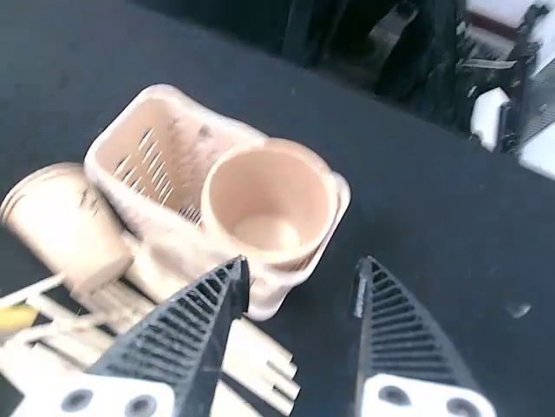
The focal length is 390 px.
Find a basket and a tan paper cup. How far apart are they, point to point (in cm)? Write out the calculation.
Basket: pixel (151, 160), depth: about 31.0 cm
Tan paper cup: pixel (55, 210), depth: about 29.9 cm
Gap across the image: about 7.9 cm
Depth gap = 31.0 - 29.9 = 1.1 cm
Total distance = sqrt(gap across the image^2 + depth gap^2) = sqrt(7.9^2 + 1.1^2) = 8.0 cm
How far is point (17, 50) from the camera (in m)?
0.424
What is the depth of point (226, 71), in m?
0.440
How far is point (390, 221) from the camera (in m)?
0.394
